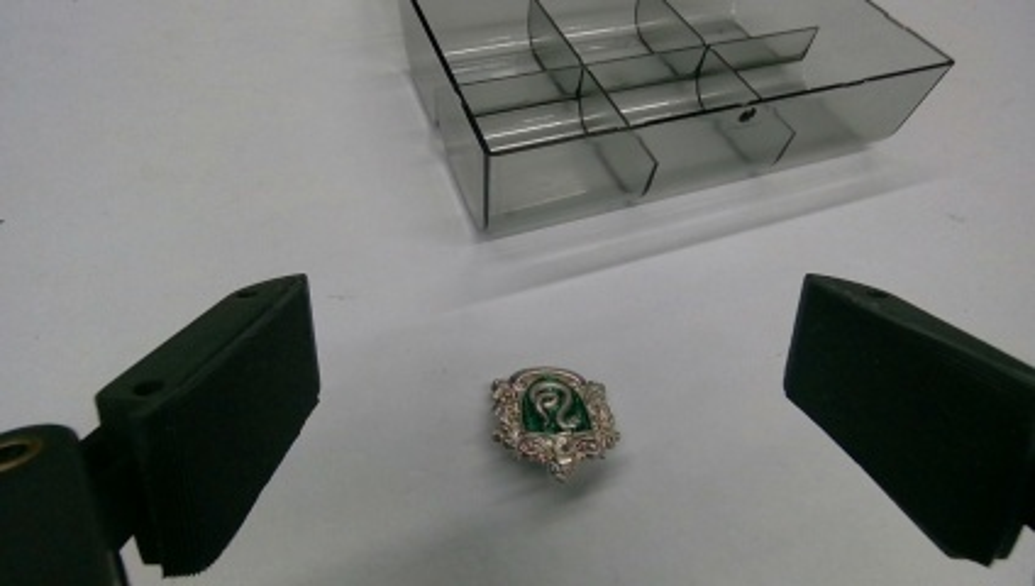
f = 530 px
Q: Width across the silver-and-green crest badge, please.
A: 3.1 cm
